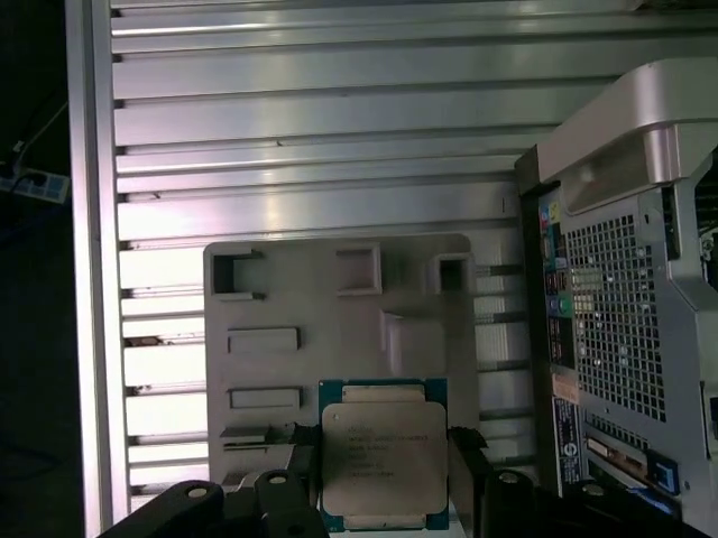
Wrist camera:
[INFO] camera range to the surface at (592, 220): 11.0 inches
[INFO] the surface at (517, 22) depth: 15.0 inches
[INFO] distance camera to the surface at (378, 27): 14.9 inches
[INFO] closest between the surface at (324, 413) and the surface at (417, 144): the surface at (324, 413)
